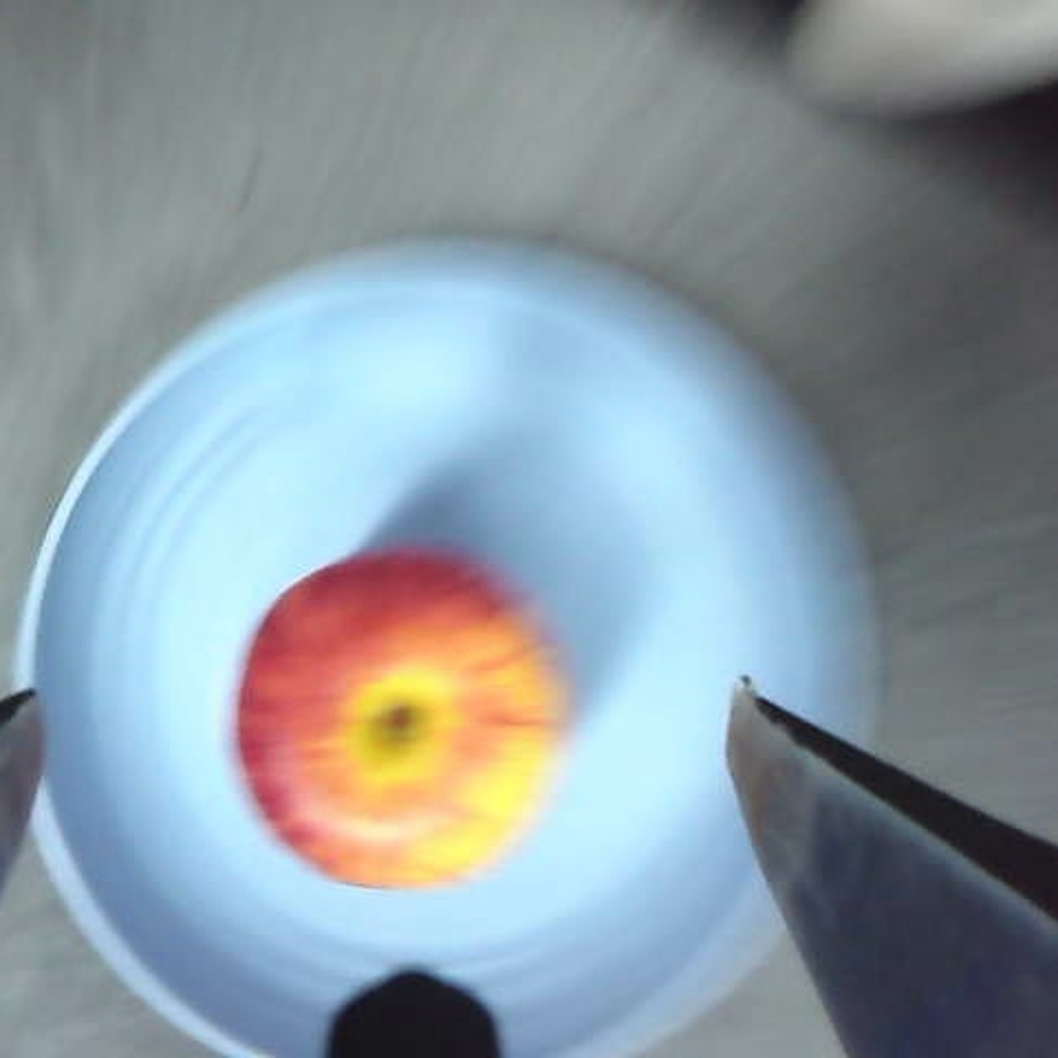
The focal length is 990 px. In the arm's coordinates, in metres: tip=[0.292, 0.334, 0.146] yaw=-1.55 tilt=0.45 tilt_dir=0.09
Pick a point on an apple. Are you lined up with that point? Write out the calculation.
Apple: at (402, 719)
Spot straight below the gripper: (406, 680)
Offset right in the picture ≈ -0.001 m
Offset up in the picture ≈ -0.008 m
Picture right, in the arm's axes = (cos(yaw), sin(yaw)) = (cos(-1.55), sin(-1.55)) = (0.021, -1.000)
Picture up, in the arm's axes = (-sin(yaw), cos(yaw)) = (1.000, 0.021)
Move = offset right * picture right + offset up * picture up = -0.001 * (0.021, -1.000) + (-0.008) * (1.000, 0.021) = (-0.008, 0.001) m
New position = tip + move = (0.292, 0.334) + (-0.008, 0.001) = (0.284, 0.335) m
Length of the move = sqrt((-0.008)^2 + 0.001^2) = 0.008 m
Lined up (within 0.02 m)? 0.008 < 0.02, so yes
